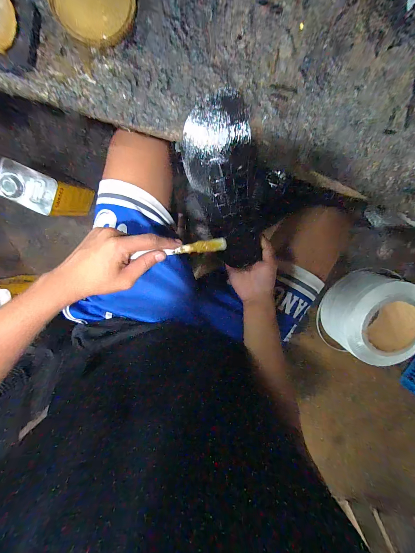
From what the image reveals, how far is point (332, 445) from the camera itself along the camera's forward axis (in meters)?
1.126

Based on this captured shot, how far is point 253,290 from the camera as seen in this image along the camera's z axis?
0.405m

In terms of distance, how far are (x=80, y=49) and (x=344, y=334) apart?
102.5cm

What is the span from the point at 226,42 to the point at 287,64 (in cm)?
8.2

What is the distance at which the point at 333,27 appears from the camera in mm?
276

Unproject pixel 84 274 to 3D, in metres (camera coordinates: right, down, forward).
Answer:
(-0.152, -0.003, 0.282)

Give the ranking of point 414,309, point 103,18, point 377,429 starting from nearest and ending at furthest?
point 103,18, point 414,309, point 377,429

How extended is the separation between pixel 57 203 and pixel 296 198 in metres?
0.667

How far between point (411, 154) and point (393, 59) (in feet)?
0.386

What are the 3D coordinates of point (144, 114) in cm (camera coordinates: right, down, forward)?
(-8.4, -21.6, 30.2)

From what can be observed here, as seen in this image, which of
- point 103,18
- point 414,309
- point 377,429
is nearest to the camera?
point 103,18

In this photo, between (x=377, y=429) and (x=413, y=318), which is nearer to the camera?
(x=413, y=318)

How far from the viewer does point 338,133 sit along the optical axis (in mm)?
305

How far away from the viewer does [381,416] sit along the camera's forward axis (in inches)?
38.60

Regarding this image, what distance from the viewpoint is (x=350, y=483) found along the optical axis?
1.051m

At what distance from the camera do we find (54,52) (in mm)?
277

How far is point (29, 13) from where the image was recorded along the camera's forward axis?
26.5cm

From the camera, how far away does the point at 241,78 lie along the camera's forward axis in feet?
0.961

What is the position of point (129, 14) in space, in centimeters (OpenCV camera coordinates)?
(-9.3, -31.0, 26.9)

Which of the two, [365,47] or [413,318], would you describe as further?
[413,318]

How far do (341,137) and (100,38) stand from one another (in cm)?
32.5

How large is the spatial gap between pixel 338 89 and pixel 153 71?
0.775 ft

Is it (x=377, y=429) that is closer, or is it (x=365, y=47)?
(x=365, y=47)
